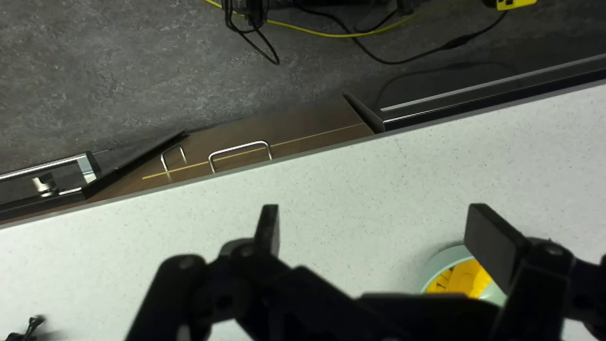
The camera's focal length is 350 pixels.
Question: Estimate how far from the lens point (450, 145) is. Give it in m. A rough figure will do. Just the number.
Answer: 0.5

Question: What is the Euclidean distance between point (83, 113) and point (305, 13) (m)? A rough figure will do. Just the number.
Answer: 1.0

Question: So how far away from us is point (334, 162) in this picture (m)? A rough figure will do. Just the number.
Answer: 0.5

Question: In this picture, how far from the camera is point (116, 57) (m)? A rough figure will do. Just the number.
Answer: 1.4

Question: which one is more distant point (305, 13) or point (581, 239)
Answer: point (305, 13)

